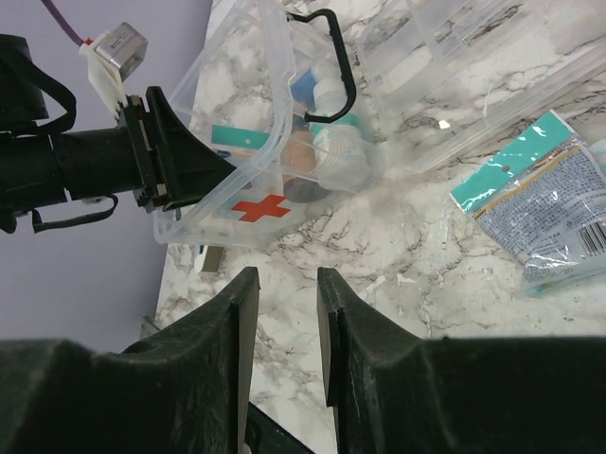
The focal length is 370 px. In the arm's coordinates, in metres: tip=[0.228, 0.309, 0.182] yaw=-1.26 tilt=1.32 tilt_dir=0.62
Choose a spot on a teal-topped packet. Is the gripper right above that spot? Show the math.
Teal-topped packet: pixel (537, 196)
Going straight down, the gripper lands at: (474, 300)
Gap right in the picture ≈ 0.056 m
Gap up in the picture ≈ 0.053 m
Picture right, in the arm's axes = (cos(yaw), sin(yaw)) = (cos(-1.26), sin(-1.26)) = (0.306, -0.952)
Picture up, in the arm's axes = (-sin(yaw), cos(yaw)) = (0.952, 0.306)
Move = gap right × picture right + gap up × picture up = 0.056 × (0.306, -0.952) + 0.053 × (0.952, 0.306) = (0.068, -0.037) m
Goal = tip + move = (0.228, 0.309) + (0.068, -0.037) = (0.296, 0.272) m
Length of the move = √(0.068² + (-0.037)²) = 0.077 m
Lined up (within 0.02 m)? 0.077 ≥ 0.02, so no
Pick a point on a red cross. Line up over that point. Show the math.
Red cross: pixel (268, 207)
Going straight down, the gripper lands at: (474, 300)
Gap right in the picture ≈ -0.150 m
Gap up in the picture ≈ 0.094 m
Picture right, in the arm's axes = (cos(yaw), sin(yaw)) = (cos(-1.26), sin(-1.26)) = (0.306, -0.952)
Picture up, in the arm's axes = (-sin(yaw), cos(yaw)) = (0.952, 0.306)
Move = gap right × picture right + gap up × picture up = -0.150 × (0.306, -0.952) + 0.094 × (0.952, 0.306) = (0.044, 0.172) m
Goal = tip + move = (0.228, 0.309) + (0.044, 0.172) = (0.272, 0.481) m
Length of the move = √(0.044² + 0.172²) = 0.178 m
Lined up before the move (within 0.02 m)? 0.178 ≥ 0.02, so no
